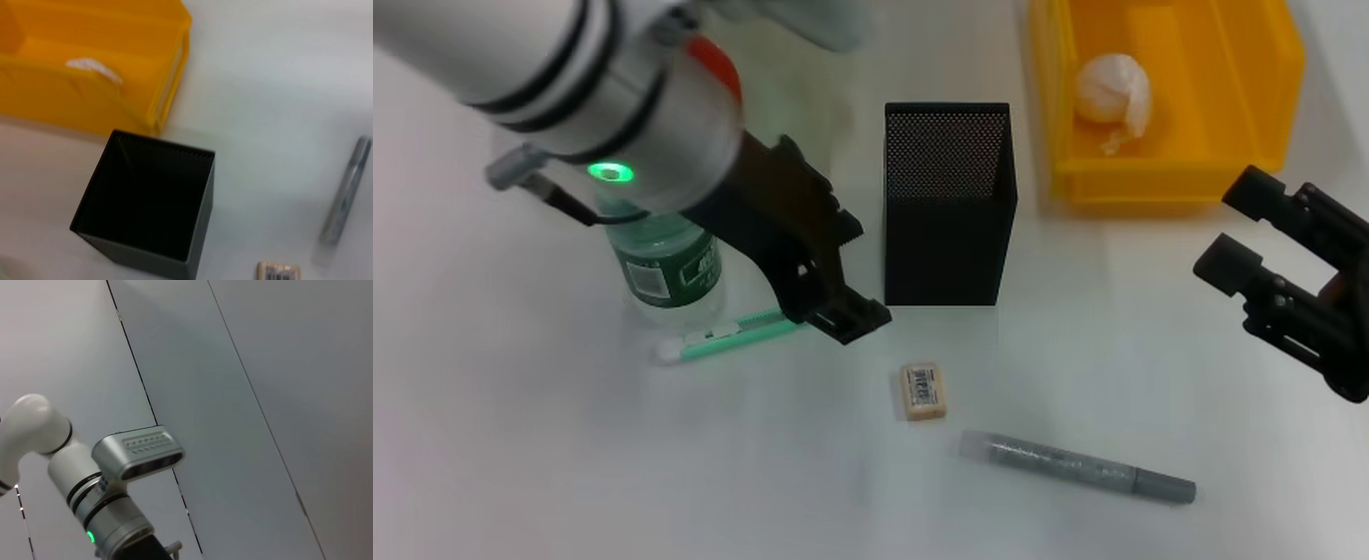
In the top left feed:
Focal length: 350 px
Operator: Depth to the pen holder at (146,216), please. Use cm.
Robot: Approx. 32.3 centimetres
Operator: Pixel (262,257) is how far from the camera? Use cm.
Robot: Approx. 30.1 centimetres
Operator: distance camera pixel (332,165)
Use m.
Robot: Approx. 0.340 metres
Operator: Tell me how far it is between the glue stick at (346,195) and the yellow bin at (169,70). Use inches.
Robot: Approx. 7.7 inches
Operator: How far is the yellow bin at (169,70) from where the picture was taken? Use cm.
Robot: Approx. 33.1 centimetres
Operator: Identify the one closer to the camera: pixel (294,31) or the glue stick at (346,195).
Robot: The glue stick at (346,195)
